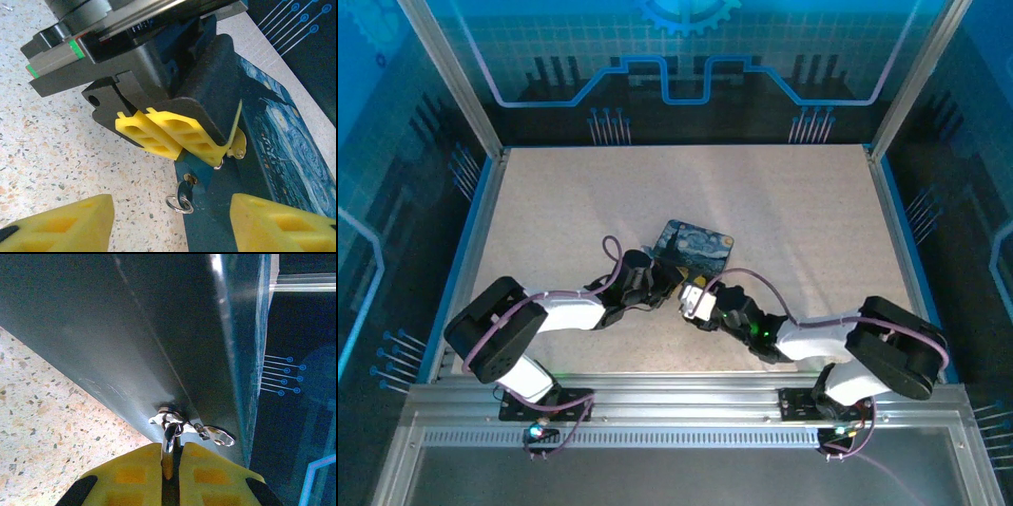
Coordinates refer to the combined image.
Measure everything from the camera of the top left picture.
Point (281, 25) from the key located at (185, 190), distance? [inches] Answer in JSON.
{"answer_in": 23.7}
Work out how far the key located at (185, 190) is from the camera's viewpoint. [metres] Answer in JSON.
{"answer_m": 0.105}
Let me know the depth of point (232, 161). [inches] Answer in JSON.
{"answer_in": 5.0}
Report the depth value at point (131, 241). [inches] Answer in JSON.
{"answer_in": 5.8}
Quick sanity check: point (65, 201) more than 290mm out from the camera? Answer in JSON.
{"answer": false}
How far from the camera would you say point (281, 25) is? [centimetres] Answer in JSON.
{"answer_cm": 53.8}
